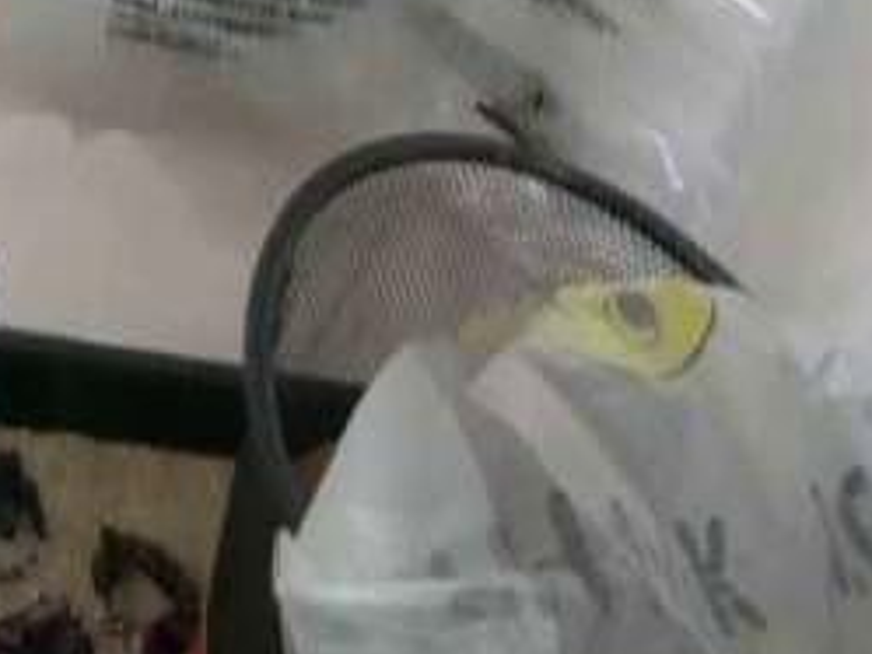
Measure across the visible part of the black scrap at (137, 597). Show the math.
Physical size ≈ 4.4 cm
Edge pixels: (108, 618), (183, 566)
Apparent size = √((183 - 108)² + (618 - 566)²) = 91 px
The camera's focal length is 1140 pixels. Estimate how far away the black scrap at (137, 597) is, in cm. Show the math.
Depth = focal length · physical size / apparent size = 1140 · 4.4 / 91 = 55.1 cm
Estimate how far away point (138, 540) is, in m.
0.595
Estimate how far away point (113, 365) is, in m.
0.604
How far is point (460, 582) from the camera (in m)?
0.271
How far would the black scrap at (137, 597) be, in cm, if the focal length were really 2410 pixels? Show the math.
Depth = focal length · physical size / apparent size = 2410 · 4.4 / 91 = 116.5 cm
